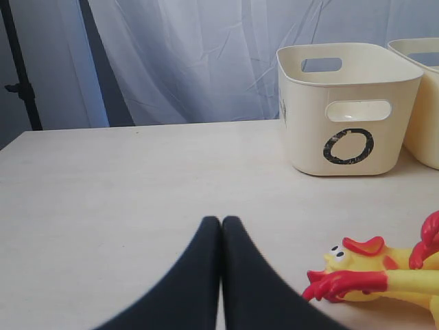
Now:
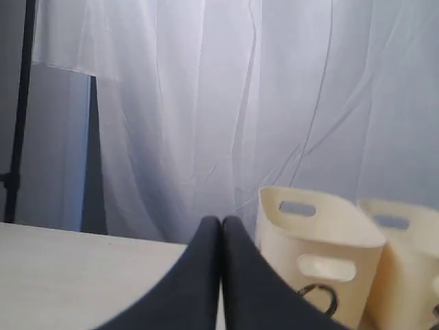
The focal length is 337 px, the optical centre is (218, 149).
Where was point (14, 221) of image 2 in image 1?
[42, 127]
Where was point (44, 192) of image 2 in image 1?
[63, 102]
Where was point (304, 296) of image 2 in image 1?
[337, 143]
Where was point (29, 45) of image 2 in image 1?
out of view
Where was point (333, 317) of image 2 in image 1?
[368, 158]
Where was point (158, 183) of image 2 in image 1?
[170, 69]
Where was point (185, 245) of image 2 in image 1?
[210, 124]
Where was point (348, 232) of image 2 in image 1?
[379, 77]
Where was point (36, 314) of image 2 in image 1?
[81, 201]
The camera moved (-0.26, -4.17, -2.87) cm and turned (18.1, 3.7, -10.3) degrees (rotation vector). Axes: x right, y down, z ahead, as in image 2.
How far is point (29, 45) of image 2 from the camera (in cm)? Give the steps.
In image 1: out of view, so can't triangulate
Estimated depth ≈ 77.6 cm
